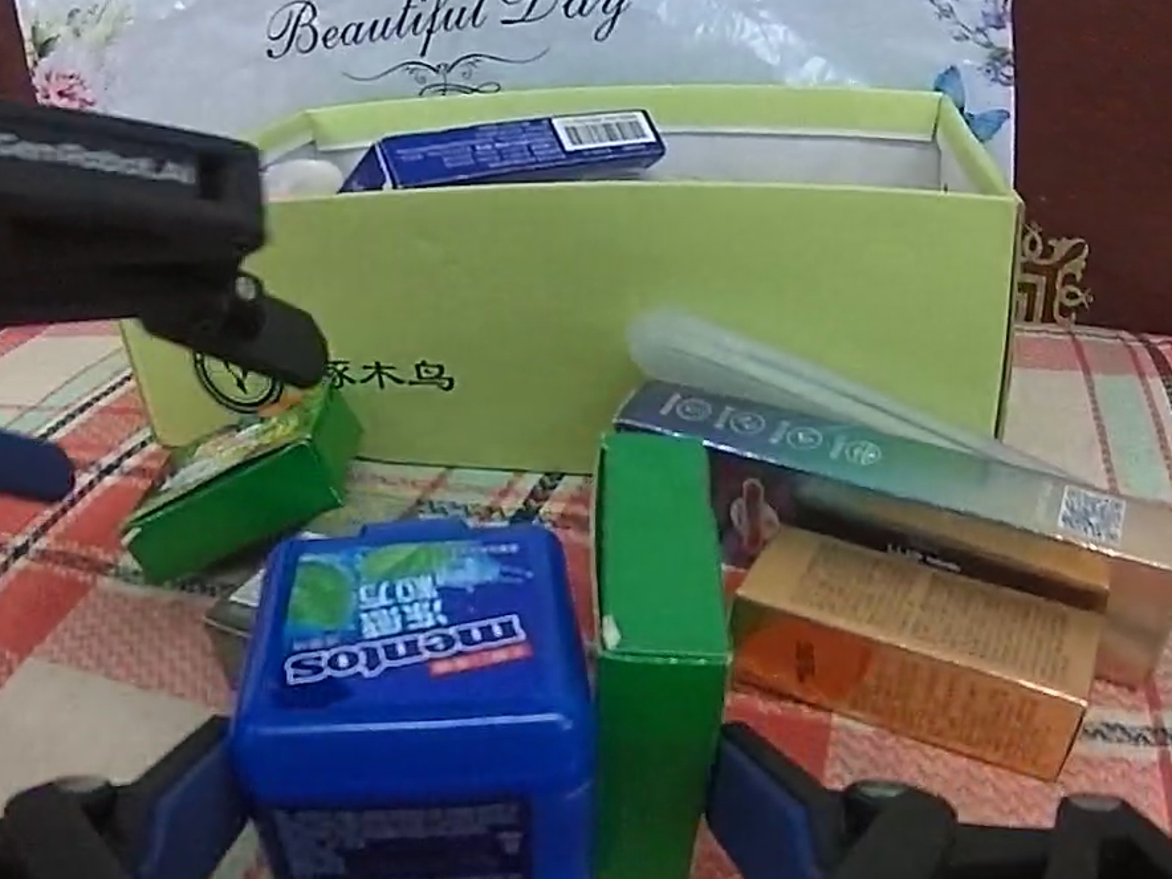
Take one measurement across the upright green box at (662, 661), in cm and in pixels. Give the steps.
True size ≈ 1.6 cm
Edge pixels: (597, 661), (728, 661)
Apparent size = 728 − 597 = 131 px
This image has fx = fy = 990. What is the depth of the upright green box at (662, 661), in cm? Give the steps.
Depth = focal length × true size ÷ apparent size = 990 × 1.6 ÷ 131 = 12.1 cm
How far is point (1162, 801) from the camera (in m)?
0.162
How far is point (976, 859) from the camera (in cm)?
8.2
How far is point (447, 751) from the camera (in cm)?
11.3
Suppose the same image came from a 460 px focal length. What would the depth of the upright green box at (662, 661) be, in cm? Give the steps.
Depth = focal length × true size ÷ apparent size = 460 × 1.6 ÷ 131 = 5.6 cm
